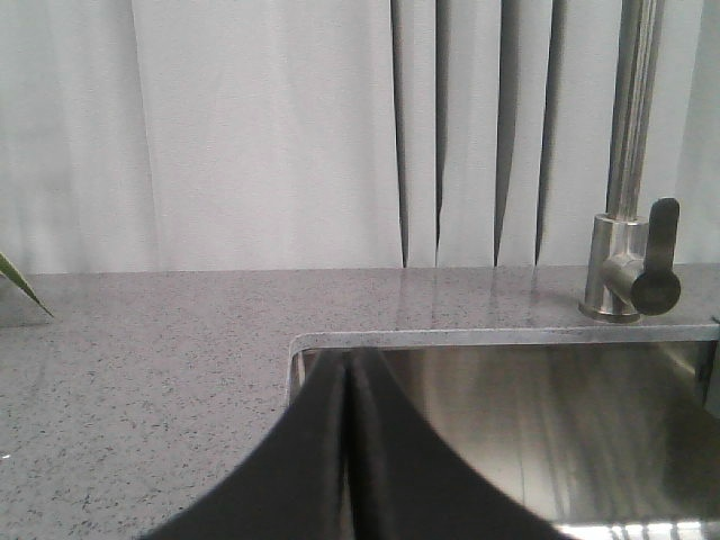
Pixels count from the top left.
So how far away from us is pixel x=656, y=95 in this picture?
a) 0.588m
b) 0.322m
a)
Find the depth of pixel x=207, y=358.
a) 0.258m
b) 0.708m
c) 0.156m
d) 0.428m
d)
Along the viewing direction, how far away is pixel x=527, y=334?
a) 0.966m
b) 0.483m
b)
